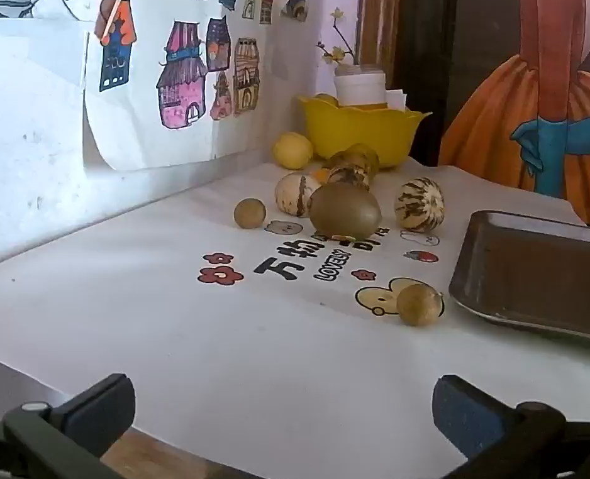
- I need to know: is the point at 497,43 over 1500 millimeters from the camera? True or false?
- False
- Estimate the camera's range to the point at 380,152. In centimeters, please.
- 69.9 centimeters
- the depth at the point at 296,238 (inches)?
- 16.1 inches
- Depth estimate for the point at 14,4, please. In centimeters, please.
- 24.8 centimeters
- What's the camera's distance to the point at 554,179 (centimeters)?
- 94.7 centimeters
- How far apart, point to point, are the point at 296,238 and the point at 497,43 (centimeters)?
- 80.3 centimeters
